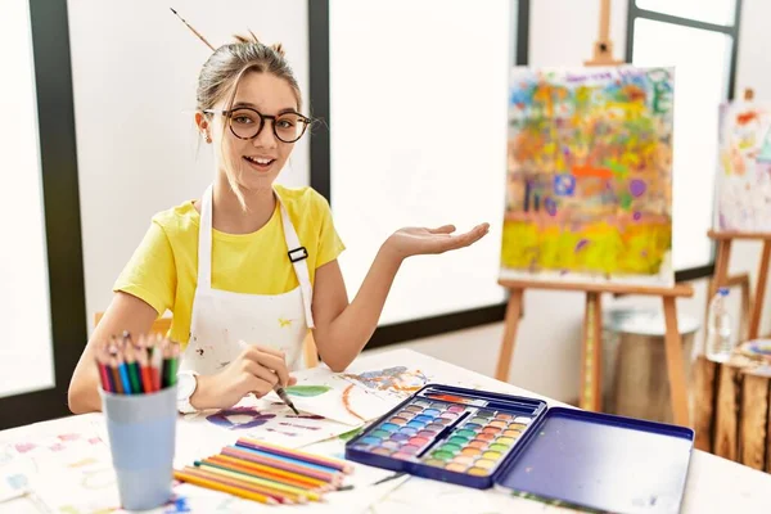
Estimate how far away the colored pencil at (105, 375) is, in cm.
76.1
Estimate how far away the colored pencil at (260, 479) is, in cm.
84.5
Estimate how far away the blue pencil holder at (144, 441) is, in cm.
78.1
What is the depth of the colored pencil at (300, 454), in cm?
91.5
